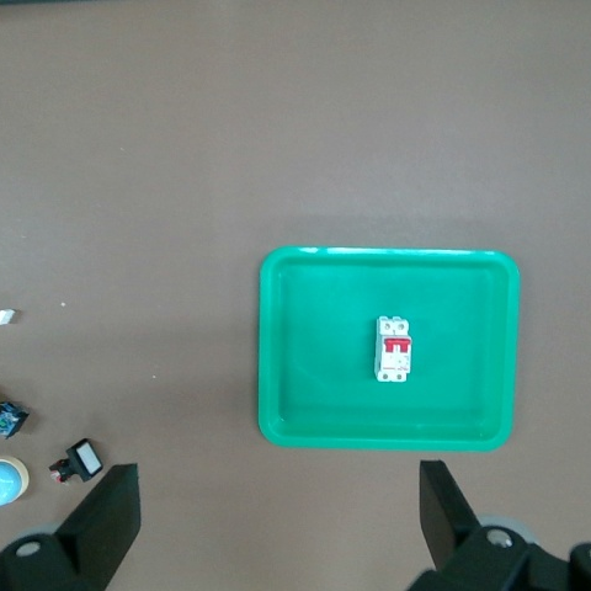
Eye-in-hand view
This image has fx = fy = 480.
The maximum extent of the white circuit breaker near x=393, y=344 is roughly 82 mm.
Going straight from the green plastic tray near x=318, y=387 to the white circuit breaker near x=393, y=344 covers 133 mm.
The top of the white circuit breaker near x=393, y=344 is 64 mm above the table.
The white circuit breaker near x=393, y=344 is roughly 44 mm across.
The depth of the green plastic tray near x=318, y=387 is 650 mm.
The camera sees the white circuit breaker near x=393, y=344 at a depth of 577 mm.
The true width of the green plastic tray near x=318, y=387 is 327 mm.
